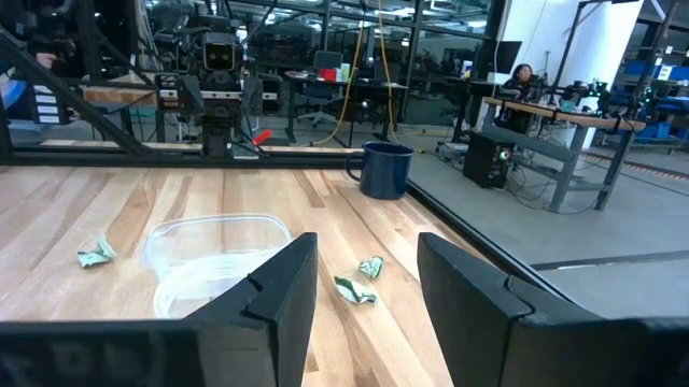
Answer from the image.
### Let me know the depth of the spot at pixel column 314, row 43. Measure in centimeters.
419.6 centimeters

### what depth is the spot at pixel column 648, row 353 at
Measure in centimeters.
3.7 centimeters

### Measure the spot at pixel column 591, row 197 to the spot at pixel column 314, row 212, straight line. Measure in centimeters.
381.8 centimeters

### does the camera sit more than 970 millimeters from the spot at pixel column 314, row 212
no

